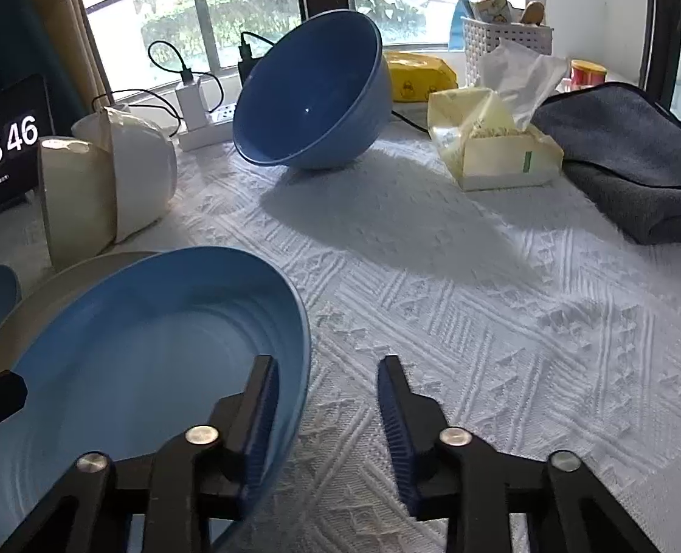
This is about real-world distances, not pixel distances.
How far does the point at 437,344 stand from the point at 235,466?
5.59 inches

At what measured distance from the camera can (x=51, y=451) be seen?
0.443 ft

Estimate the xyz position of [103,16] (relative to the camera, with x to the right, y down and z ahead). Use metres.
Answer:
(-1.233, -1.366, 1.311)

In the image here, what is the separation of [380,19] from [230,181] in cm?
191.3

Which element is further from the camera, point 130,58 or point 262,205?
point 130,58

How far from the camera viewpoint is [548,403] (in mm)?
155

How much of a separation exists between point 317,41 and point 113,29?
191.5cm

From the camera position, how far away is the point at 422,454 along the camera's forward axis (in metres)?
0.074

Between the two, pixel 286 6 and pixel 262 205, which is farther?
pixel 286 6

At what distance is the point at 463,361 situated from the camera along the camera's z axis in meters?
0.182

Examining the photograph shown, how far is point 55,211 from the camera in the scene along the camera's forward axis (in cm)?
20.7

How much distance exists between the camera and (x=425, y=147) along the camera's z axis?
1.156ft

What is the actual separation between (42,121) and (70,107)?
1.96 inches

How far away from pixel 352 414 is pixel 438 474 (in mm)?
100

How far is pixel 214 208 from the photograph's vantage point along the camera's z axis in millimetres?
311

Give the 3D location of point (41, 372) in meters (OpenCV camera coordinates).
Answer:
(-0.176, 0.058, 0.164)

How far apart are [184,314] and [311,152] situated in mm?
150

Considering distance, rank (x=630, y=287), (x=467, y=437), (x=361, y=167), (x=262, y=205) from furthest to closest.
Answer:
(x=361, y=167)
(x=262, y=205)
(x=630, y=287)
(x=467, y=437)

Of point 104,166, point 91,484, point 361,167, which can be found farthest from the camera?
point 361,167

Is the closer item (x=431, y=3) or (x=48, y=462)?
(x=48, y=462)

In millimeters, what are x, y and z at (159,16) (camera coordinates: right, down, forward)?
(-922, -1343, 1418)

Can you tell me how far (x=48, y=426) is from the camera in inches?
5.70

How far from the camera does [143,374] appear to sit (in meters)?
0.173
